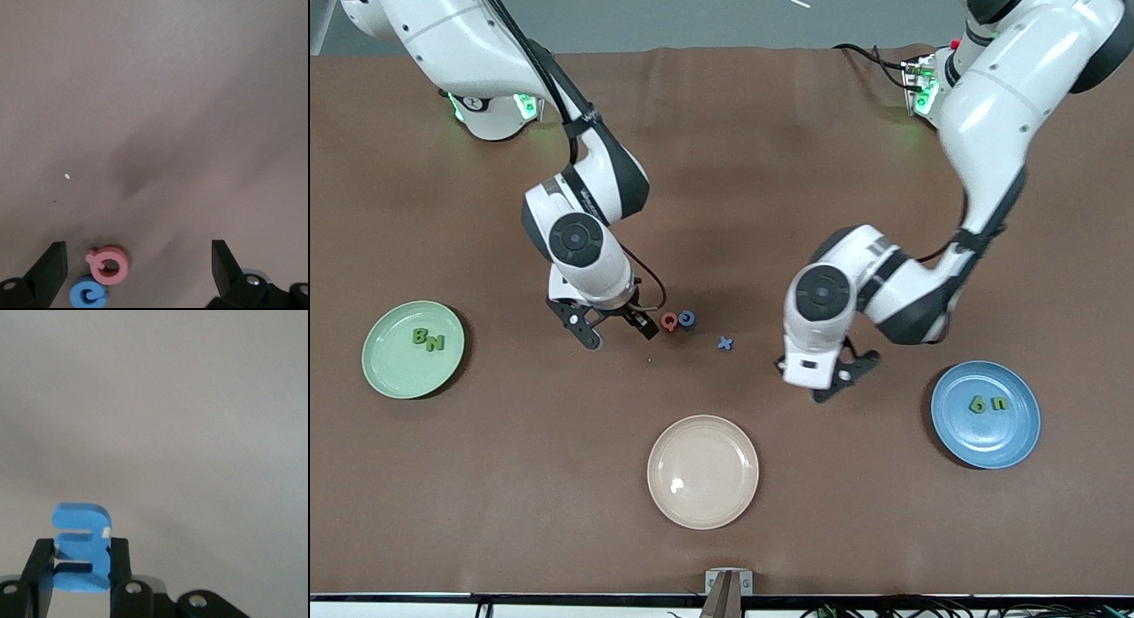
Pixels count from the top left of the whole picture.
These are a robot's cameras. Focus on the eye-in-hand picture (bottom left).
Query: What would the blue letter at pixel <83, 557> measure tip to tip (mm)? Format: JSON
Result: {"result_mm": 36}
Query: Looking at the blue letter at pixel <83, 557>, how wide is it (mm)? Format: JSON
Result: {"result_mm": 21}
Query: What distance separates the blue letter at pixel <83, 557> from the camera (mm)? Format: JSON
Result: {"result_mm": 146}
